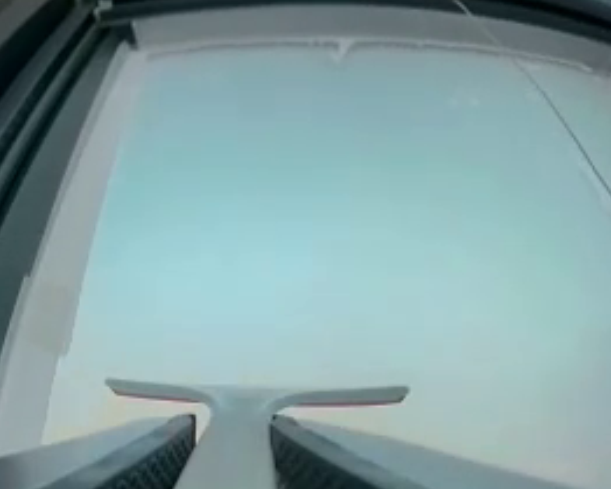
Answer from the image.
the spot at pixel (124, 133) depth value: 32 centimeters.
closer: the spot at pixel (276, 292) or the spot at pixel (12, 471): The spot at pixel (12, 471).
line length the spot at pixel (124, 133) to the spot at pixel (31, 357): 24 centimeters.
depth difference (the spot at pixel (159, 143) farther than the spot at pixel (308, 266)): 6 centimeters.
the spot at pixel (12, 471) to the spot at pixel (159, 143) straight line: 32 centimeters.
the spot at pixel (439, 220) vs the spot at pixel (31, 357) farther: The spot at pixel (439, 220).
